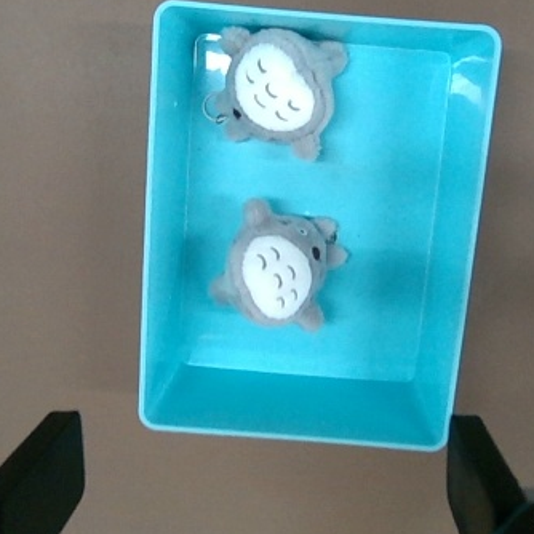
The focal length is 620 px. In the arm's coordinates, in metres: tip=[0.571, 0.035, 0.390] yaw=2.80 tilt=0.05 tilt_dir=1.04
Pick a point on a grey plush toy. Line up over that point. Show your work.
Grey plush toy: at (283, 256)
Spot straight below the gripper: (295, 237)
Gap right in the image ~ -0.010 m
Gap up in the image ~ -0.014 m
Image right, in the arm's axes = (cos(yaw), sin(yaw)) = (cos(2.80), sin(2.80)) = (-0.942, 0.335)
Image up, in the arm's axes = (-sin(yaw), cos(yaw)) = (-0.335, -0.942)
Move = gap right * image right + gap up * image up = -0.010 * (-0.942, 0.335) + (-0.014) * (-0.335, -0.942) = (0.014, 0.010) m
Target = tip + move = (0.571, 0.035) + (0.014, 0.010) = (0.585, 0.045) m
Distance to move = sqrt(0.014**2 + 0.010**2) = 0.017 m
Lined up already (within 0.02 m)? 0.017 < 0.02, so yes
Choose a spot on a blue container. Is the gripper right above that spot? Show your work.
Blue container: at (397, 173)
Spot straight below the gripper: (295, 237)
Gap right in the image ~ 0.089 m
Gap up in the image ~ 0.045 m
Image right, in the arm's axes = (cos(yaw), sin(yaw)) = (cos(2.80), sin(2.80)) = (-0.942, 0.335)
Image up, in the arm's axes = (-sin(yaw), cos(yaw)) = (-0.335, -0.942)
Move = gap right * image right + gap up * image up = 0.089 * (-0.942, 0.335) + 0.045 * (-0.335, -0.942) = (-0.099, -0.013) m
Target = tip + move = (0.571, 0.035) + (-0.099, -0.013) = (0.472, 0.022) m
Distance to move = sqrt((-0.099)**2 + (-0.013)**2) = 0.100 m
Lined up (within 0.02 m)? 0.100 >= 0.02, so no
